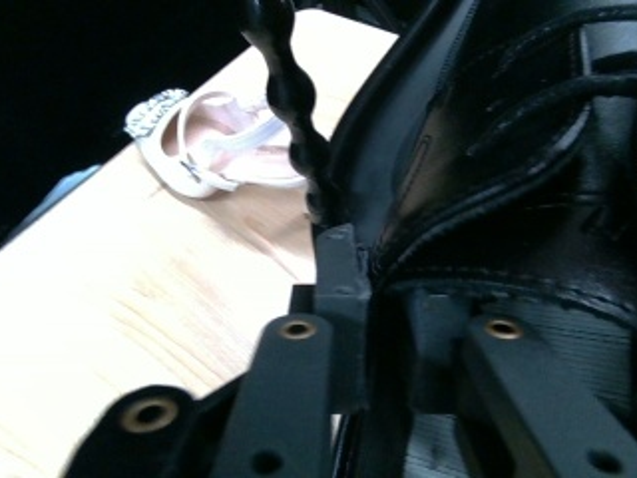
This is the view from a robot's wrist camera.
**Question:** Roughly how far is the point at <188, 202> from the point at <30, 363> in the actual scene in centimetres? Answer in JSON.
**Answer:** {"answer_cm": 16.1}

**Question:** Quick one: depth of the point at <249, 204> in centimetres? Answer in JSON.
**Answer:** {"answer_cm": 35.1}

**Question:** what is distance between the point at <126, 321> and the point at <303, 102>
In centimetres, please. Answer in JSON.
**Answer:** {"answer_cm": 24.4}

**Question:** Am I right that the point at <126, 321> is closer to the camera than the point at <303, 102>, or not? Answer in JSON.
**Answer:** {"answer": false}

